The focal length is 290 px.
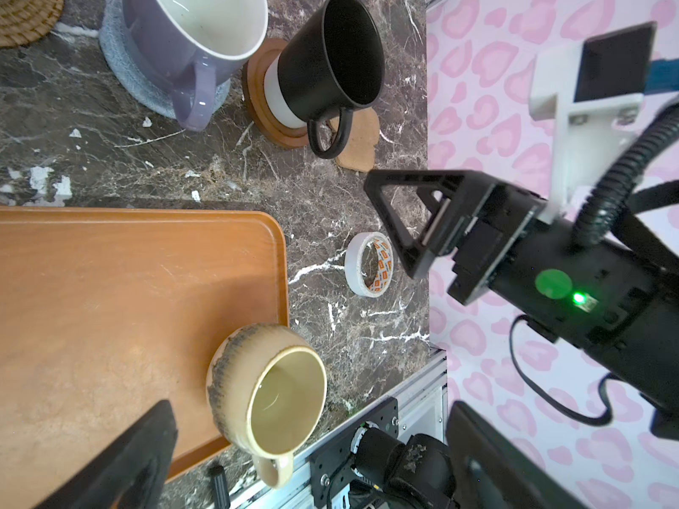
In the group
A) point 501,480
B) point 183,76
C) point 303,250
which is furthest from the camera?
point 303,250

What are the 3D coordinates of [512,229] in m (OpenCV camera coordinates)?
(0.089, -0.012, 0.161)

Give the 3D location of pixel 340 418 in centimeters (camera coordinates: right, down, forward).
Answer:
(-0.1, 22.5, 42.2)

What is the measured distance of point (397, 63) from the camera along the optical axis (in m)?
0.52

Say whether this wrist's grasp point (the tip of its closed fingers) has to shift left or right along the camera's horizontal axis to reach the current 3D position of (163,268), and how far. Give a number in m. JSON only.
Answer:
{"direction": "left", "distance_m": 0.145}

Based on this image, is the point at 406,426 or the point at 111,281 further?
the point at 406,426

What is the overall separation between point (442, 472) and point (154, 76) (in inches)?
18.67

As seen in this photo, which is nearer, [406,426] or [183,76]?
[183,76]

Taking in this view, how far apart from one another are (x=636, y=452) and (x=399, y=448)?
0.40 meters

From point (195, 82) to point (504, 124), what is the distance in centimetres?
58.5

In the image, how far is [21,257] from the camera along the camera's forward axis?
17.0cm

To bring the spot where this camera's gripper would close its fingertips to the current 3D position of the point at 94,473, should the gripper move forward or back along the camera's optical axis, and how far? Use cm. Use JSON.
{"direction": "back", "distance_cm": 3.5}

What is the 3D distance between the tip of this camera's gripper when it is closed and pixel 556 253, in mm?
158

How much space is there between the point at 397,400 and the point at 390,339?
0.10 meters

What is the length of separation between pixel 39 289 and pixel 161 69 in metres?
0.17

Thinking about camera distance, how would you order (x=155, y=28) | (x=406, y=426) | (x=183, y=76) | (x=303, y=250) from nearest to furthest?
(x=155, y=28) → (x=183, y=76) → (x=303, y=250) → (x=406, y=426)

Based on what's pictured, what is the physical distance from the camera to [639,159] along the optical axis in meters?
0.14

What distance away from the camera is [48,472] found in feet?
0.60

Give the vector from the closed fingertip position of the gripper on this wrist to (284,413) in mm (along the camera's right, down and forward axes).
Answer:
(-42, 89, 171)

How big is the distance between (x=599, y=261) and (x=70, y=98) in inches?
13.82

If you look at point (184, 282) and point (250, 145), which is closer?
point (184, 282)

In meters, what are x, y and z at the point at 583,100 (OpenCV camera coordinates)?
(0.122, -0.073, 0.159)

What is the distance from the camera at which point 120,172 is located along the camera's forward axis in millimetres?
214

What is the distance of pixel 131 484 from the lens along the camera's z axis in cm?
6.7

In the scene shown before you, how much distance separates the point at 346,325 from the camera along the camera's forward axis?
42.6cm

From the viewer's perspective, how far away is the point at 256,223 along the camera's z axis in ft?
1.00

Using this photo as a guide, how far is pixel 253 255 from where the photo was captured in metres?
0.30
